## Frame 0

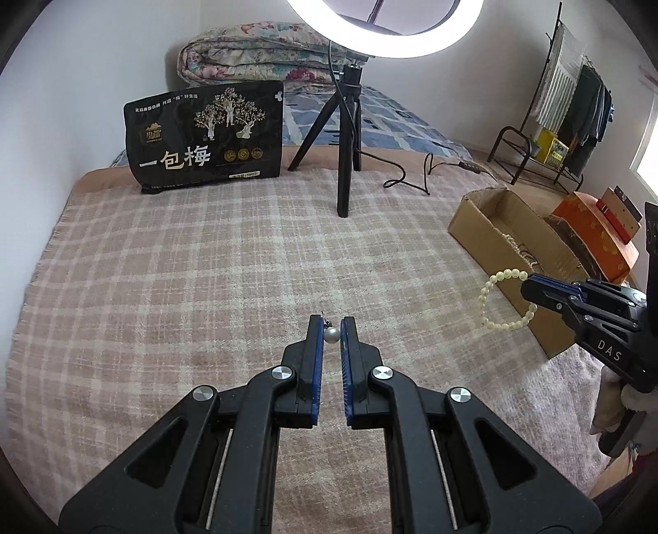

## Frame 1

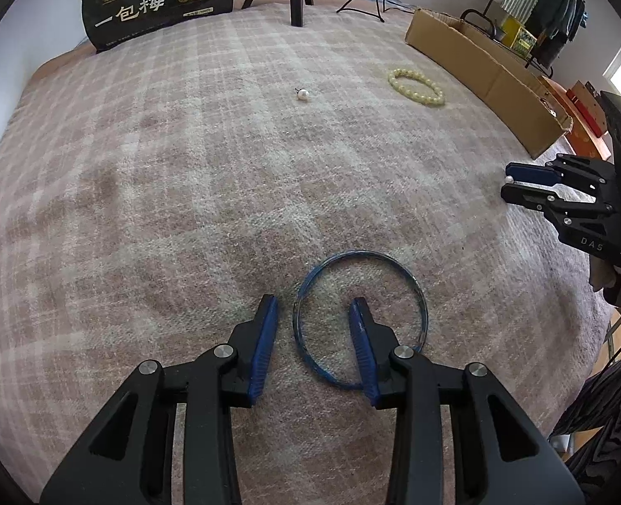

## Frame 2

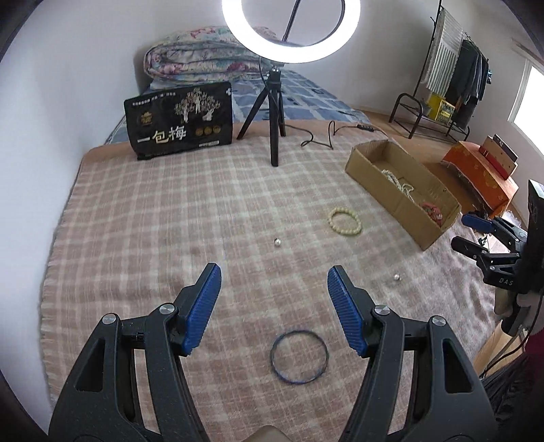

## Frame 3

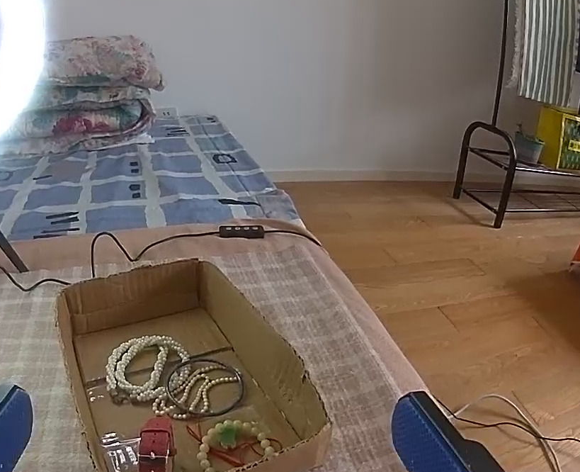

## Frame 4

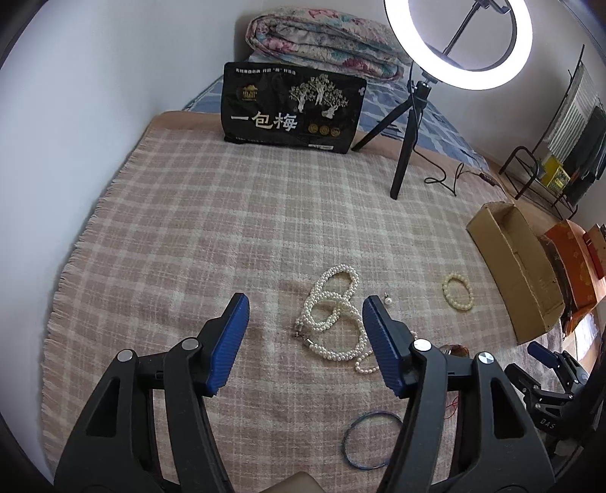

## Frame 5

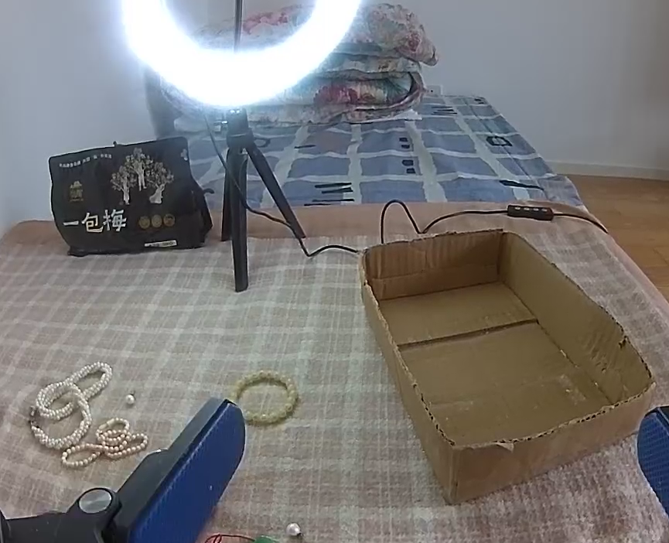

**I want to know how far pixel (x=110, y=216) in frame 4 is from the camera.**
Approximately 240 mm

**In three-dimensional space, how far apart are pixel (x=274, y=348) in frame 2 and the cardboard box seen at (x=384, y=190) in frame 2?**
Approximately 331 mm

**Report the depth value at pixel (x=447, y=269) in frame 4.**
Approximately 297 mm

